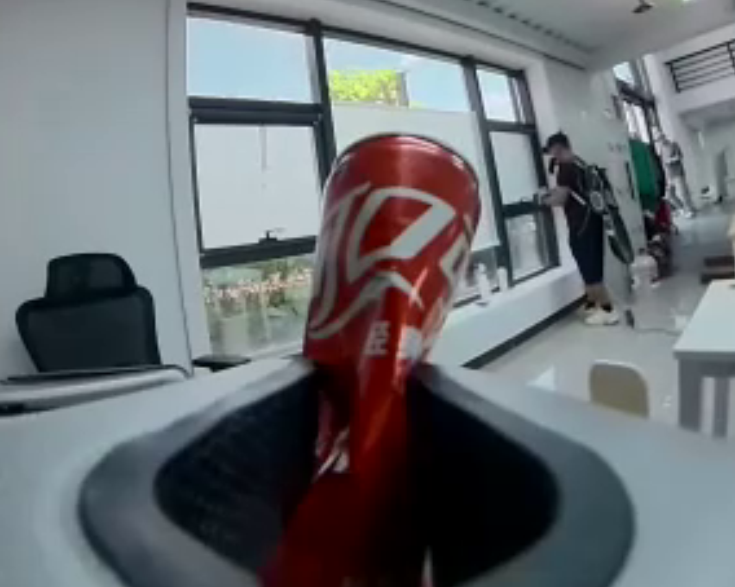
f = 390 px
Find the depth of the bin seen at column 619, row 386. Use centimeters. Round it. 105 cm
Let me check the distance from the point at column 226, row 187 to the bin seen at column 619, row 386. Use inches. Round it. 78 in
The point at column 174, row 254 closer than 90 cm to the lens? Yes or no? no
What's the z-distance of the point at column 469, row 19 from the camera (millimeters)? 2557 mm
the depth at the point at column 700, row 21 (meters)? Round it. 2.63 m
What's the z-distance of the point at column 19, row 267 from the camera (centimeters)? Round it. 131 cm
